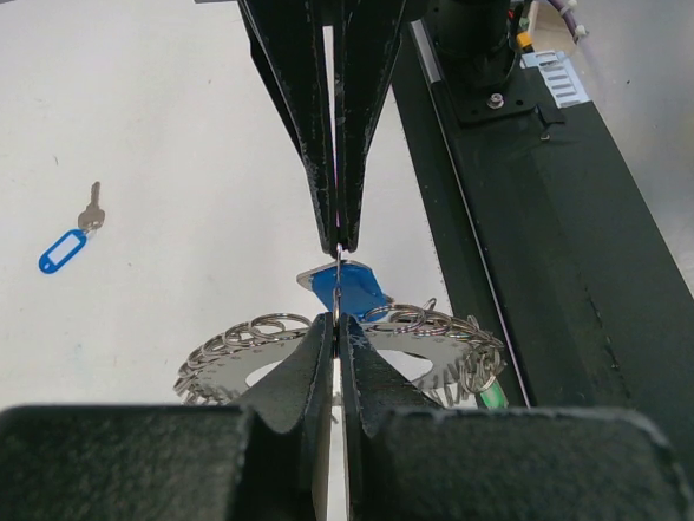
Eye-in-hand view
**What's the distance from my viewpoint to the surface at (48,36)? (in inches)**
Around 21.7 in.

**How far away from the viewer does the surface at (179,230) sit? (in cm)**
Around 40.7 cm.

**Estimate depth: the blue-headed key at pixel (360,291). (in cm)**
Around 16.9 cm.

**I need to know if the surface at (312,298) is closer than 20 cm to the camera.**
No.

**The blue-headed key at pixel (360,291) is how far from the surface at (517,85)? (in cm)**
Around 34.1 cm.

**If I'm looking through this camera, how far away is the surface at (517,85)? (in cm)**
Around 42.4 cm.

